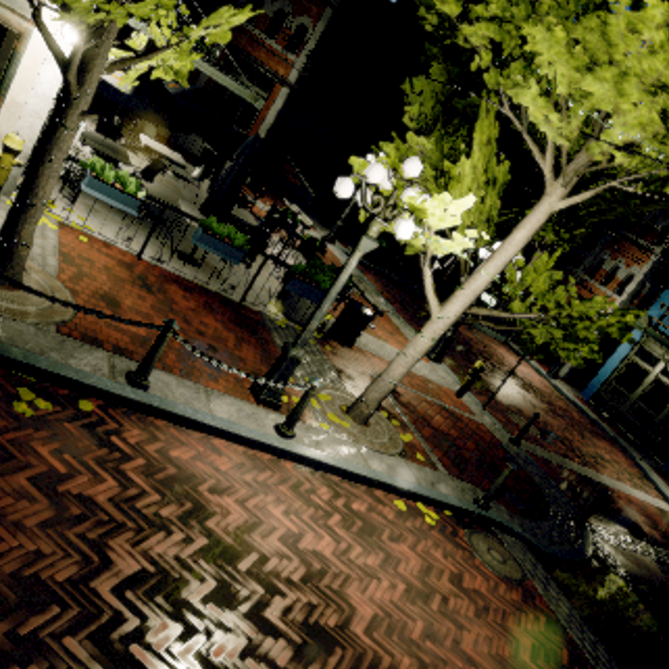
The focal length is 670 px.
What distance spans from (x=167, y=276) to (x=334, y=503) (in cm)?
538

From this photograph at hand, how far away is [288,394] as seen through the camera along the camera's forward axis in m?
9.84

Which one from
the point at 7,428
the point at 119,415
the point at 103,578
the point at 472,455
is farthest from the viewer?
the point at 472,455

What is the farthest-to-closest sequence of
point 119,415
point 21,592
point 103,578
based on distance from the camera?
point 119,415 > point 103,578 > point 21,592

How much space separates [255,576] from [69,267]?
5.48 m

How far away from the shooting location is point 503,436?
14.8 m

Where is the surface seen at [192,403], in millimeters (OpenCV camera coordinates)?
(-1676, 843, 7842)

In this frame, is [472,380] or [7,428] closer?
[7,428]

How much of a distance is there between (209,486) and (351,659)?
2.22 m

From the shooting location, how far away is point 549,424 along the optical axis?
65.2 feet

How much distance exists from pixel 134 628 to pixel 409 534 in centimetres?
446

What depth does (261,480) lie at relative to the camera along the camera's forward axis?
24.5ft

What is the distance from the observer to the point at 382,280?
1004 inches

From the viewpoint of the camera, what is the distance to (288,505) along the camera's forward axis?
289 inches

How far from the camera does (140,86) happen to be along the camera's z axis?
1246 cm

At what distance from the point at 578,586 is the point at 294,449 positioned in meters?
5.21

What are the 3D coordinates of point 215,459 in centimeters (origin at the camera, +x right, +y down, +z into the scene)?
(-132, 141, 731)

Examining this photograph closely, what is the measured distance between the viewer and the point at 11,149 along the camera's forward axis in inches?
380

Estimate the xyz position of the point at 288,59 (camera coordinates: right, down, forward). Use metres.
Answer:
(-1.80, -10.65, 27.00)

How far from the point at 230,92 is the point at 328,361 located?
1822 centimetres

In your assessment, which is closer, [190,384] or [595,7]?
[595,7]

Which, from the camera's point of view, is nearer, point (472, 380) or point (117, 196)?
point (117, 196)

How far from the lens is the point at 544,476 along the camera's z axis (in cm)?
1422
